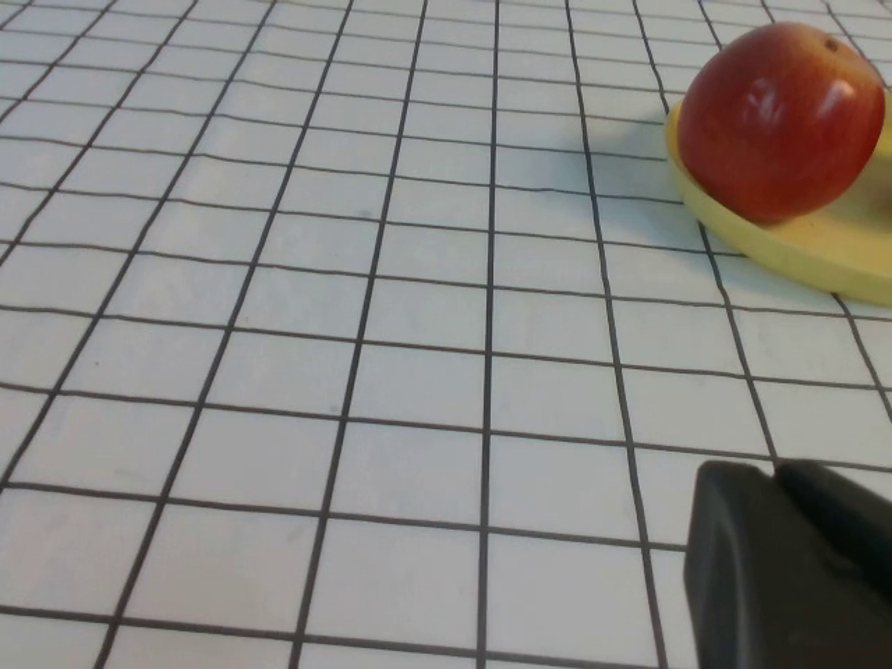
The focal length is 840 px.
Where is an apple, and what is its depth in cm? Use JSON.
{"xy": [785, 110], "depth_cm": 34.5}
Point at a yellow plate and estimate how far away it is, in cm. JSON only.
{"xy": [834, 250], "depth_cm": 38.1}
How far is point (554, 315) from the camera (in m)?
0.334
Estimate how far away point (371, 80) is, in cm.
48.1
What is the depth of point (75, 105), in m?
0.434
